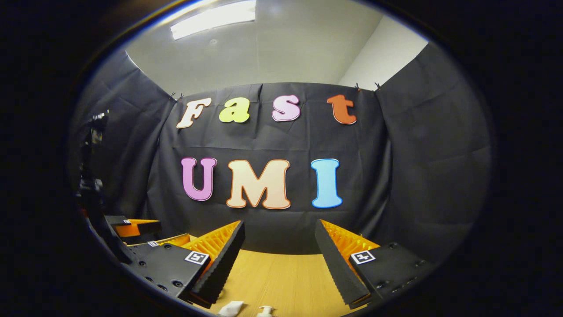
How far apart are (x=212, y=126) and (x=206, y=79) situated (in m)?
2.197

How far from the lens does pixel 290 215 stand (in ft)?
2.436

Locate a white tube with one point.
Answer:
(231, 308)

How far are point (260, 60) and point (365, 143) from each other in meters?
2.154

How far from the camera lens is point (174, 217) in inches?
30.86

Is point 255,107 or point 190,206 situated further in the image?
point 255,107

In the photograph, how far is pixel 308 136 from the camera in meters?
0.861

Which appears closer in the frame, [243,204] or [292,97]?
[243,204]

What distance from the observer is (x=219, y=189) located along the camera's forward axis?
0.806 metres

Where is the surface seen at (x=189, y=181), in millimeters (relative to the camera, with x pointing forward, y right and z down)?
(825, -644, 147)

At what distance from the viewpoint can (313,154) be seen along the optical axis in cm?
83.0

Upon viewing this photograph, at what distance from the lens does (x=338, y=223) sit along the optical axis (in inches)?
27.46

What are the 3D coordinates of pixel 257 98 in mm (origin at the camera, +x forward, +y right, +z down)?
(976, -190, -567)

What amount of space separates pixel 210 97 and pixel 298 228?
134.3 cm

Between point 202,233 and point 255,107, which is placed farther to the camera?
point 255,107

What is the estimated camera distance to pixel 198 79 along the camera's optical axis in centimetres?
201.4

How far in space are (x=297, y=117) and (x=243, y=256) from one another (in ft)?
3.482

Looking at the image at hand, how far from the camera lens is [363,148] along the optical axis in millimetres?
778
